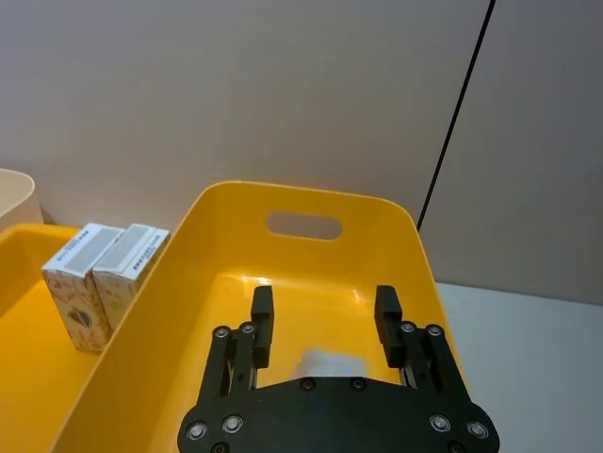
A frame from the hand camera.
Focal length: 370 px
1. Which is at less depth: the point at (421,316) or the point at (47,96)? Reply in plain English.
That's the point at (421,316).
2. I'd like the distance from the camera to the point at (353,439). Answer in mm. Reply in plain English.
Roughly 103 mm.
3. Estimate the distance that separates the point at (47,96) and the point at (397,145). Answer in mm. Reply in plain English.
It's about 361 mm.
